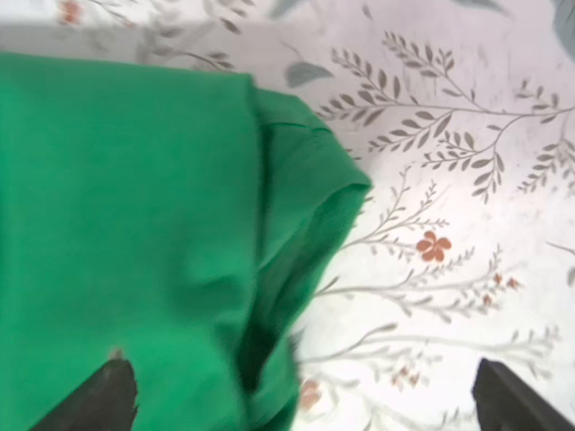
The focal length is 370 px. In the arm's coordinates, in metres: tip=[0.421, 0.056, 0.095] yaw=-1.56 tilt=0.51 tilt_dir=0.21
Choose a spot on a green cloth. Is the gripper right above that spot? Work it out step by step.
Green cloth: at (91, 207)
Spot straight below the gripper: (322, 291)
Gap right in the picture: about -0.096 m
Gap up in the picture: about 0.039 m
Picture right, in the arm's axes = (cos(yaw), sin(yaw)) = (cos(-1.56), sin(-1.56)) = (0.011, -1.000)
Picture up, in the arm's axes = (-sin(yaw), cos(yaw)) = (1.000, 0.011)
Move = gap right * picture right + gap up * picture up = -0.096 * (0.011, -1.000) + 0.039 * (1.000, 0.011) = (0.038, 0.096) m
Goal = tip + move = (0.421, 0.056) + (0.038, 0.096) = (0.459, 0.152) m
Length of the move = sqrt(0.038^2 + 0.096^2) = 0.103 m
Lined up (within 0.02 m)? 0.103 >= 0.02, so no
